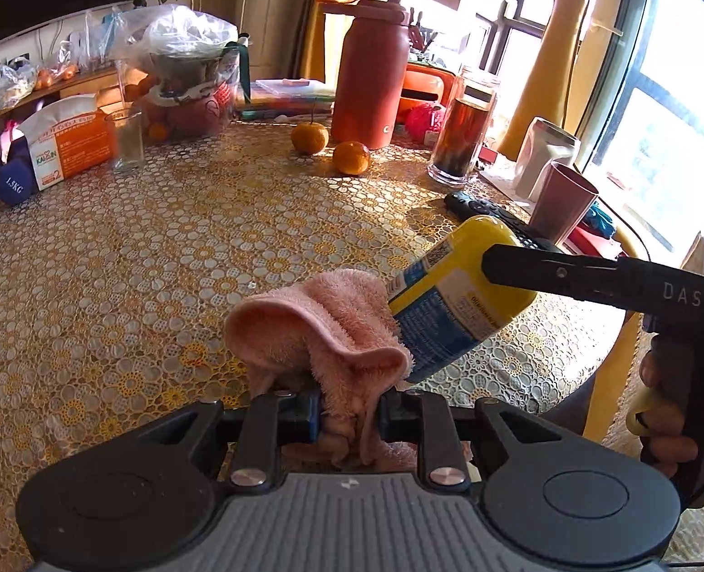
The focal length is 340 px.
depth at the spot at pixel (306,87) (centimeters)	57.4
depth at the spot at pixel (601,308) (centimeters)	34.0
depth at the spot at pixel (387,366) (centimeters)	11.7
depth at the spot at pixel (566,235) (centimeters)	38.2
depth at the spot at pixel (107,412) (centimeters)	15.8
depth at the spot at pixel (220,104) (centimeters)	44.3
